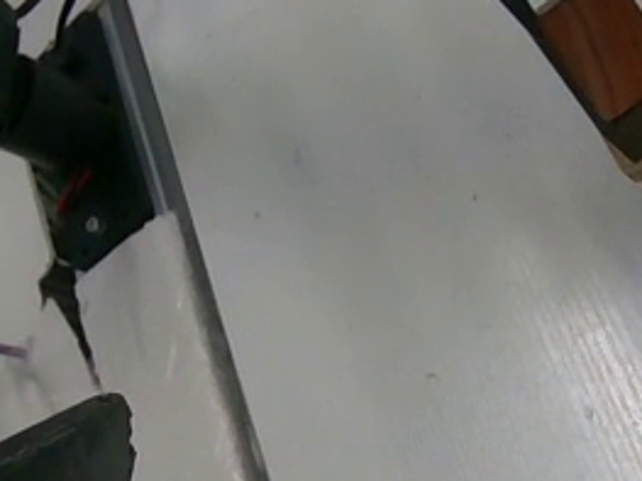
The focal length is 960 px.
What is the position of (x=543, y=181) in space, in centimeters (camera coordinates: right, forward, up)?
(10.2, 43.6, 2.7)

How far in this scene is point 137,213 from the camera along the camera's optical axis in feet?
2.009

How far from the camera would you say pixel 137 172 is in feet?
2.051

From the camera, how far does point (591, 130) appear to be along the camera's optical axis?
0.426 metres

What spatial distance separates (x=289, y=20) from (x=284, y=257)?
0.496 ft

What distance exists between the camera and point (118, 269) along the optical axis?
615 millimetres

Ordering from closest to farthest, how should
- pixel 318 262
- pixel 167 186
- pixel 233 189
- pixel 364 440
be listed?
pixel 364 440
pixel 318 262
pixel 233 189
pixel 167 186

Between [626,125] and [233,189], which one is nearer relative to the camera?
[626,125]

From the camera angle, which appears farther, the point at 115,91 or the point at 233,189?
the point at 115,91

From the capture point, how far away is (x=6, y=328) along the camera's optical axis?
27.61 inches

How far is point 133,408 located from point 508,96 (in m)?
0.284

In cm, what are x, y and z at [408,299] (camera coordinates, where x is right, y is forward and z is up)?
(4.3, 46.7, -2.9)

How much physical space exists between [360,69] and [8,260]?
328mm

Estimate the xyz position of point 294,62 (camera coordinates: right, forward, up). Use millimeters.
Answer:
(-14, 574, 103)

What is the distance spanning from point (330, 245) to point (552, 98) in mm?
140

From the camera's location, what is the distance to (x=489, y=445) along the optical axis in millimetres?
413

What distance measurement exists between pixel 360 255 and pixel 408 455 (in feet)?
0.360

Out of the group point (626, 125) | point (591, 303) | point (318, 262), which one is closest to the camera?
point (626, 125)

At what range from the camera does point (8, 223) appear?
73.7 centimetres

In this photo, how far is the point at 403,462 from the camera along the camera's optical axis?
0.441m

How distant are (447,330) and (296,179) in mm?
143

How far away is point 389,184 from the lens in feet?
1.631
